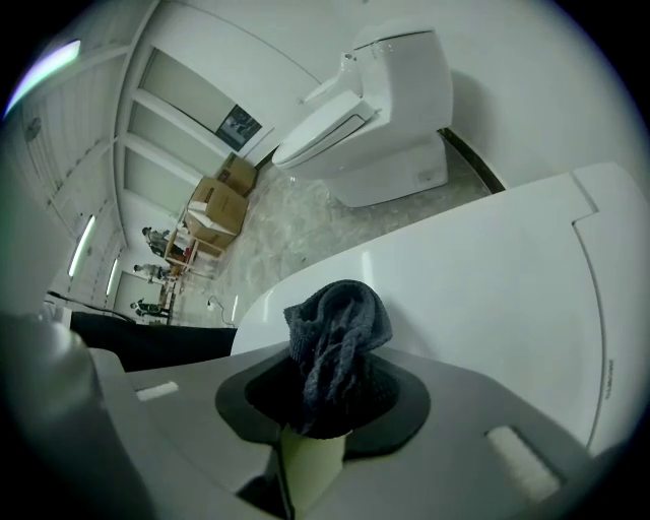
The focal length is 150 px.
Prompt: Given the cloth located at (335, 336) and the spot at pixel (186, 209), return the one farther from the camera.
Response: the spot at pixel (186, 209)

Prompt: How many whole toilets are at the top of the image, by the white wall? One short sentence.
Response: There is one whole toilet by the wall.

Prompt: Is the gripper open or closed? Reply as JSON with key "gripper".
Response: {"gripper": "closed"}

Prompt: From where the camera is, is the spot at pixel (313, 344) the more distant one compared to the spot at pixel (278, 309)?
Response: no

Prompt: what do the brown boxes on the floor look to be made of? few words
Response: brown cardboard

